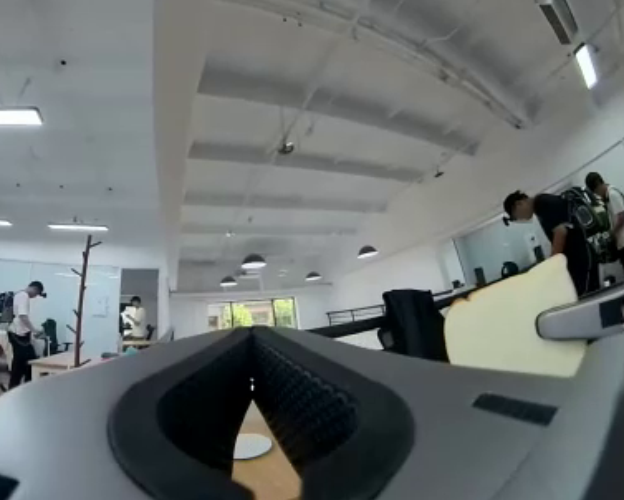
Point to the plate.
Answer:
[252,446]

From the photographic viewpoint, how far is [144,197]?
14.832ft

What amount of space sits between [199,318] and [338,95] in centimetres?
627.6

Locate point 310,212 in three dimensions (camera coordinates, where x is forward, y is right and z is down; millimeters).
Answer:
(6706, -28, -990)

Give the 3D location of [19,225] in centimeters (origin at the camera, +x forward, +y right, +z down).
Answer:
(341.9, -680.8, -25.8)

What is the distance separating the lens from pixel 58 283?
3915 millimetres

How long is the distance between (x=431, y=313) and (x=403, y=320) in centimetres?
21.7

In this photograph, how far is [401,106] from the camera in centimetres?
357.2

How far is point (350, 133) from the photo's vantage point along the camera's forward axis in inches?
161.88

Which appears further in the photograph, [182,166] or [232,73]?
[232,73]

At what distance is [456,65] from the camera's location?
265.9cm

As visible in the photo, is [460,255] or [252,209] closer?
[252,209]

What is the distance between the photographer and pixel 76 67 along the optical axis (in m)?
1.508

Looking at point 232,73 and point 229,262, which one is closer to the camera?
point 232,73

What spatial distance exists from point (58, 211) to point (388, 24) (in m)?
7.407

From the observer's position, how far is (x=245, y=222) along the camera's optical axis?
252.61 inches

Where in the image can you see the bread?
(515, 317)

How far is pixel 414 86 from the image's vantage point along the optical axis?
3188 millimetres

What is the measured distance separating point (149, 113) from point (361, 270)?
22.944ft
